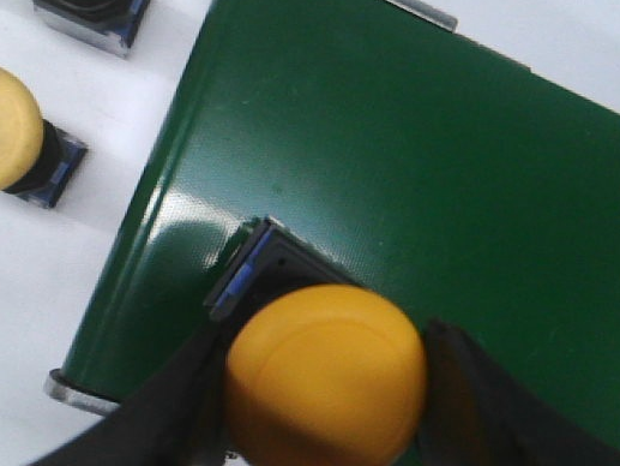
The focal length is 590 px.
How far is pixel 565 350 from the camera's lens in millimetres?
209

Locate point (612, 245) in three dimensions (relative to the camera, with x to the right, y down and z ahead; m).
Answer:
(0.111, 0.005, 0.214)

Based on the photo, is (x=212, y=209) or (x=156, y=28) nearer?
(x=212, y=209)

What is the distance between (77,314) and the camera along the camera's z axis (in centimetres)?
23.9

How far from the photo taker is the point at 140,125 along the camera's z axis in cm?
24.7

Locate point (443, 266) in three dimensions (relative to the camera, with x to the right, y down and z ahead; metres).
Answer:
(0.046, 0.011, 0.200)

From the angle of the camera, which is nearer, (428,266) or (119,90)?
(428,266)

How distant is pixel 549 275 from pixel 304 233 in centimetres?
9.1

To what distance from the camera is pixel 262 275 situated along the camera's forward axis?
143 mm

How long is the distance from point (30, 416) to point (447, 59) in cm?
20.8

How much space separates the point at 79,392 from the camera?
17.3 centimetres

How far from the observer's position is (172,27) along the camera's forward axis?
251 millimetres

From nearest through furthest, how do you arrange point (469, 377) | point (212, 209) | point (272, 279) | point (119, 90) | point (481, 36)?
point (469, 377), point (272, 279), point (212, 209), point (119, 90), point (481, 36)

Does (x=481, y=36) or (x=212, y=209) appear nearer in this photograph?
(x=212, y=209)

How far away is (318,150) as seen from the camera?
7.56 inches

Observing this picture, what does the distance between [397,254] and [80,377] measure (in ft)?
0.34

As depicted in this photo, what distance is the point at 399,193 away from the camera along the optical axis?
0.20 meters

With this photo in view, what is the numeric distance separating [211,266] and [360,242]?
0.05 m

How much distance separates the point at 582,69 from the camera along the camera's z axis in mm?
293

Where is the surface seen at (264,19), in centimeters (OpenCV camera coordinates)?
(-1.5, -6.8, 18.9)

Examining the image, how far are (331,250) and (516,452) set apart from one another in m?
0.12

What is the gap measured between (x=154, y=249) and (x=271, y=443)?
0.09 meters

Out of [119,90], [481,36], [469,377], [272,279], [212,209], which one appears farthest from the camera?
[481,36]
